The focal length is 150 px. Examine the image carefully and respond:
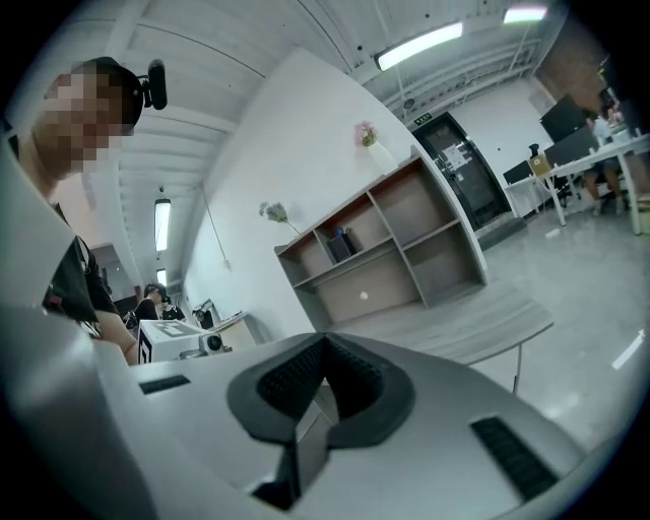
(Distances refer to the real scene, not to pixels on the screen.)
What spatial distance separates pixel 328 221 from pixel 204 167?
1.998 metres

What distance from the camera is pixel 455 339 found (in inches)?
12.52

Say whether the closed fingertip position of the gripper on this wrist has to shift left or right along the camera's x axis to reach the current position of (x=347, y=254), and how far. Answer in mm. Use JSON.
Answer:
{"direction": "right", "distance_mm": 113}

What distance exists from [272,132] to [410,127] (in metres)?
2.784

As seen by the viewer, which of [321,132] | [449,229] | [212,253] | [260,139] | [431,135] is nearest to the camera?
[449,229]

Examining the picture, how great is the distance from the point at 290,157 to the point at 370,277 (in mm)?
885

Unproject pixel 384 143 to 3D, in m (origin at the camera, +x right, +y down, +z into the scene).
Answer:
(0.283, -0.558, 0.607)

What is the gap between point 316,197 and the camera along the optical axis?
847 millimetres

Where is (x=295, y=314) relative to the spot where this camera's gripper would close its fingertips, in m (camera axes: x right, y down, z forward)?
(-0.228, 0.371, 1.029)

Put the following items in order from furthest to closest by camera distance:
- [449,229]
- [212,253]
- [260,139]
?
[212,253], [260,139], [449,229]

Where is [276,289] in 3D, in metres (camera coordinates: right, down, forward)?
(-0.391, 0.244, 1.187)

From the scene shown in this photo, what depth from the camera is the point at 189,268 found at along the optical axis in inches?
100.44

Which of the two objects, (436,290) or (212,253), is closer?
(436,290)

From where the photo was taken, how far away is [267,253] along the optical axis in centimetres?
115.6

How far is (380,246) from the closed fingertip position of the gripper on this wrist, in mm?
639

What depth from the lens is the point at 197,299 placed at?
2662mm

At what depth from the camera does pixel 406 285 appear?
687 mm

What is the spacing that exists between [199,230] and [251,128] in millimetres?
1655

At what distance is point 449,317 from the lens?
0.413 metres

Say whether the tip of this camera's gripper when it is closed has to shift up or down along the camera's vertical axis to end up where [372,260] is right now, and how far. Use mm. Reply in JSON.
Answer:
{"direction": "up", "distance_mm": 48}

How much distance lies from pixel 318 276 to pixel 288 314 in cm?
54.5

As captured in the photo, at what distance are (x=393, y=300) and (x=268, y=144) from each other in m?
1.332

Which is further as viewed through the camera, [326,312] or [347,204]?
[326,312]

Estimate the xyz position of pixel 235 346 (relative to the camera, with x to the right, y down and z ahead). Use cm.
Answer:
(-73.4, 71.0, 104.1)

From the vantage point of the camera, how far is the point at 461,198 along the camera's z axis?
2.237 m

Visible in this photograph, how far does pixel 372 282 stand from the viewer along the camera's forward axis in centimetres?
77.3

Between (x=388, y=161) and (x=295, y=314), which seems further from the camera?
(x=295, y=314)
